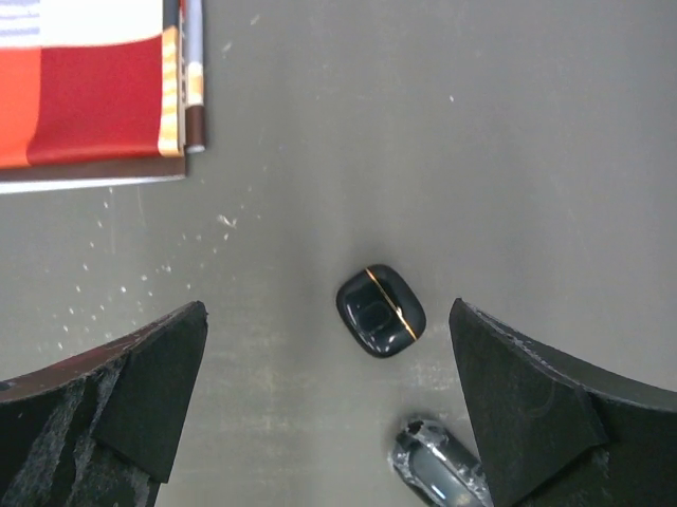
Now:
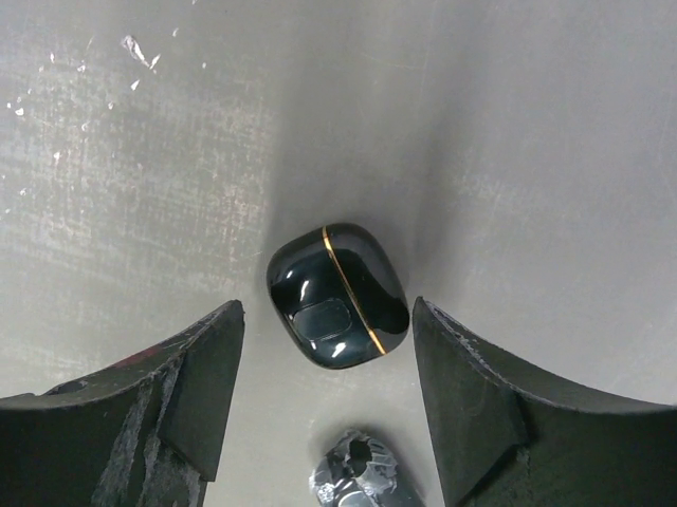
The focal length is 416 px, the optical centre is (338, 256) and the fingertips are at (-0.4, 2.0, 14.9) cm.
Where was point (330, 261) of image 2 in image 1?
[372, 280]
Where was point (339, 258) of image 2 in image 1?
[377, 278]
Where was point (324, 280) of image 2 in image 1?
[369, 291]
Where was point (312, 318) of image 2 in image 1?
[365, 315]
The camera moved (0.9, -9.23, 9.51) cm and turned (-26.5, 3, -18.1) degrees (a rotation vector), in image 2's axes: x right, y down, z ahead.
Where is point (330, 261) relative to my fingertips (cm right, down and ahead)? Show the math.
Match in image 1: (372, 280)
Lens distortion: small
With the camera's turn undone = (372, 280) rotated by (26.5, -3, 18.1) degrees = (374, 88)
Parallax in y = 88 - 261 = -173 px
Pixels from centre = 88 - 256 = -168 px
Depth = (focal length * move down - pixels from centre * move ahead) / parallax = (416 * (-9.23) - (-168) * 9.51) / (-173) = (-3839.68 - (-1597.68)) / (-173) = -2242 / (-173) = 13.0 cm
Right of the camera = (x - centre x) * depth / focal length = (330 - 338) * 13.0 / 416 = -0.2 cm
Down from the camera = (y - centre y) * depth / focal length = (261 - 256) * 13.0 / 416 = 0.2 cm
Offset = (right, down, depth) - fingertips = (-0.2, 0.2, 13.0) - (-0.4, 2.0, 14.9) = (0.2, -1.8, -1.9) cm
Between the fingers? no
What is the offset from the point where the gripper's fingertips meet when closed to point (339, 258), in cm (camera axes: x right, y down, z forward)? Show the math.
Match in image 1: (377, 278)
Lens distortion: small
With the camera's turn undone = (377, 278) rotated by (26.5, -3, 18.1) degrees = (380, 88)
Parallax in y = 88 - 258 = -170 px
Pixels from centre = 88 - 256 = -168 px
Depth = (focal length * move down - pixels from centre * move ahead) / parallax = (416 * (-9.23) - (-168) * 9.51) / (-170) = (-3839.68 - (-1597.68)) / (-170) = -2242 / (-170) = 13.2 cm
Right of the camera = (x - centre x) * depth / focal length = (339 - 338) * 13.2 / 416 = 0.0 cm
Down from the camera = (y - centre y) * depth / focal length = (258 - 256) * 13.2 / 416 = 0.1 cm
Offset = (right, down, depth) - fingertips = (0.0, 0.1, 13.2) - (-0.4, 2.0, 14.9) = (0.4, -1.9, -1.7) cm
Between the fingers? no
